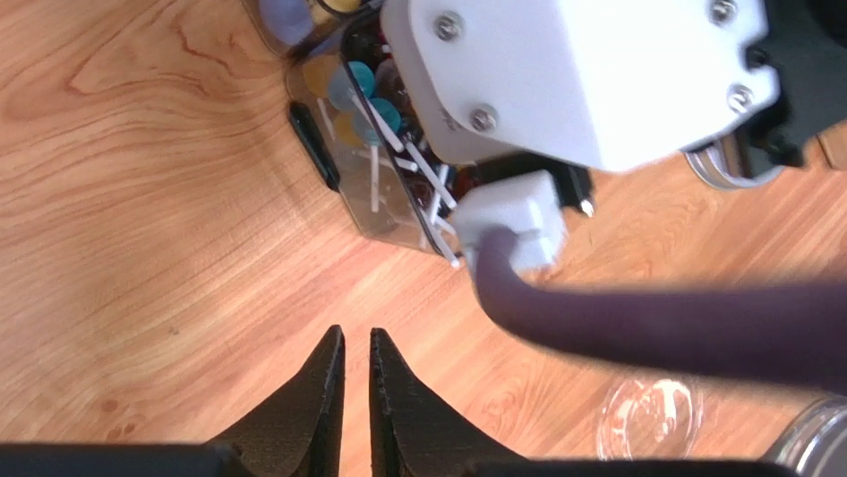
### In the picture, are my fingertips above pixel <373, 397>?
Yes.

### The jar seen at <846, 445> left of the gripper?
No

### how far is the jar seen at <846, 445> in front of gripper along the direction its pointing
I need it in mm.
Looking down the gripper's axis, the fingertips are behind the jar seen at <846, 445> by 77 mm.

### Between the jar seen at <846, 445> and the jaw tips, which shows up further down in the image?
In the image, the jar seen at <846, 445> appears further down.

